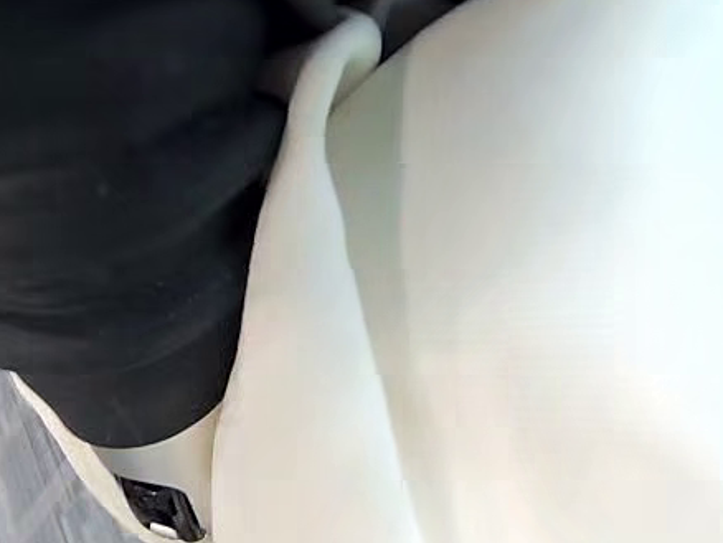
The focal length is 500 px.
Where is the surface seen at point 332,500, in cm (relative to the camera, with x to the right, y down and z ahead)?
(-0.4, 3.4, 7.5)

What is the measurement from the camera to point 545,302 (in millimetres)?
82

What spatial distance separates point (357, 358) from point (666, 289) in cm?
4.6

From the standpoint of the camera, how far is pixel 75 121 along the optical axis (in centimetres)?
6.4

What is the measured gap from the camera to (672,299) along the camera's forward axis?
8.0cm

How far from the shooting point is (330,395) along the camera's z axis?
0.253 feet

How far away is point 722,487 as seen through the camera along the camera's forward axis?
73 mm

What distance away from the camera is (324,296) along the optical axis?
77 millimetres

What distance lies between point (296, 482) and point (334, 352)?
0.02m

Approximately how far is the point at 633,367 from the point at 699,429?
0.035ft

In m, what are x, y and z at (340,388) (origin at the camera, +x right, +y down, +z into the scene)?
(-0.003, 0.018, 0.078)

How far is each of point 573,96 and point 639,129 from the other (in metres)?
0.01

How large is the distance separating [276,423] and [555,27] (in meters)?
0.08

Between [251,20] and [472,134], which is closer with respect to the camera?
[251,20]

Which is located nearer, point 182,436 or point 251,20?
point 251,20

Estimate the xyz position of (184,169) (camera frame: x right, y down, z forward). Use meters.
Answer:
(-0.023, -0.014, 0.064)

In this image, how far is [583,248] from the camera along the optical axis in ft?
0.27

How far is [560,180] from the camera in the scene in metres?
0.08

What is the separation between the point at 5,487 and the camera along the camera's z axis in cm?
98.8
